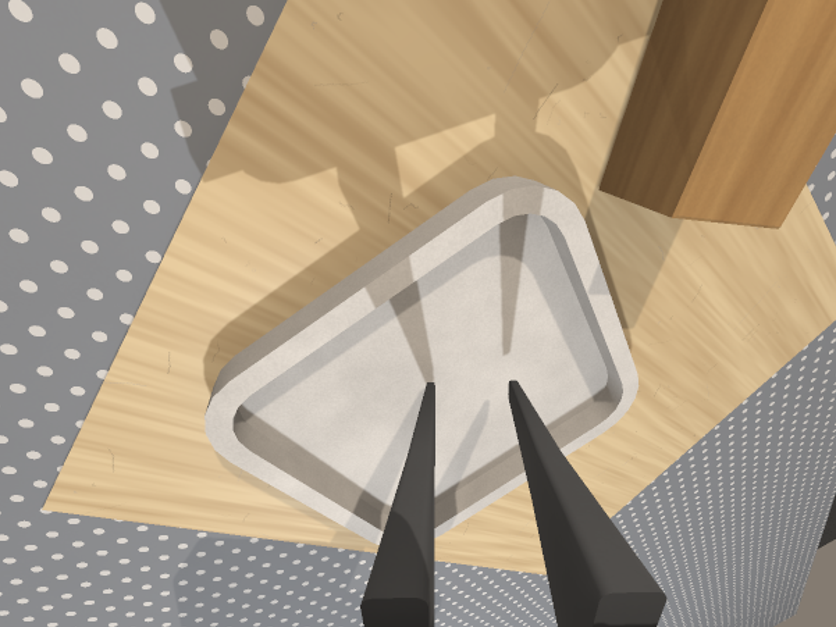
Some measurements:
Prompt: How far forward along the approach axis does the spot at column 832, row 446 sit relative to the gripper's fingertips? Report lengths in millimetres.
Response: 107 millimetres.

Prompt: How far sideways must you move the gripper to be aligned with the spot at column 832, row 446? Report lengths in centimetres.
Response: 28.2 centimetres to the right.

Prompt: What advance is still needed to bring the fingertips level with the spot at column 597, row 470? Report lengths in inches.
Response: 1.7 inches.

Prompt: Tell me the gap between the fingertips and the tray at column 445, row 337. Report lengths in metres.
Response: 0.022 metres.

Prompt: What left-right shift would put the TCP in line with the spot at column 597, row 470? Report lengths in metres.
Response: 0.075 metres to the right.

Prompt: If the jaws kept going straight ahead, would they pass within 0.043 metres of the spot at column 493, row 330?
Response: Yes.

